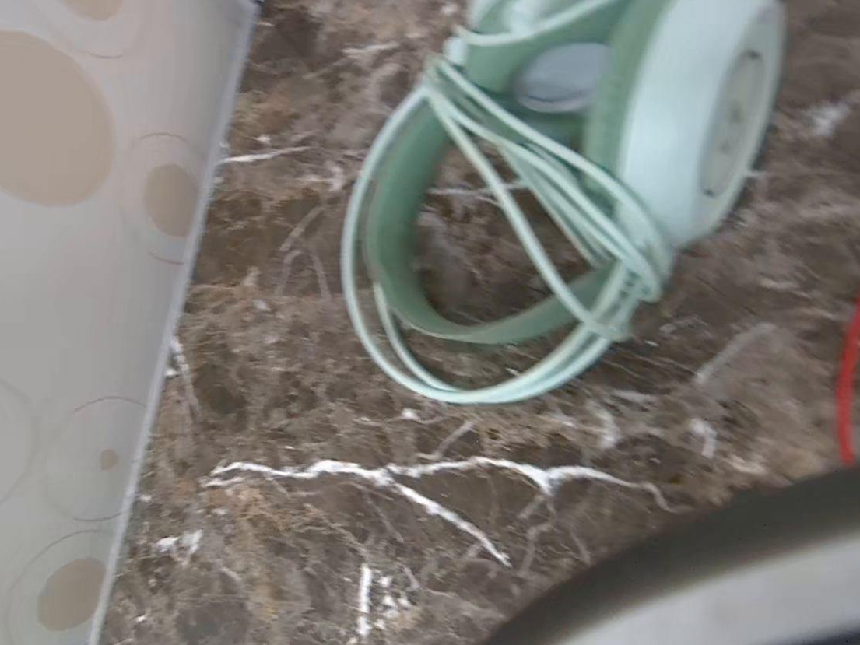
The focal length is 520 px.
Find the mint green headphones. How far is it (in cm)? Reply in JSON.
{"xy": [630, 127], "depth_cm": 19.7}
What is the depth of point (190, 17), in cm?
45.6
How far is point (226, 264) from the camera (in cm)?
40.8
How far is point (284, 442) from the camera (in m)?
0.358
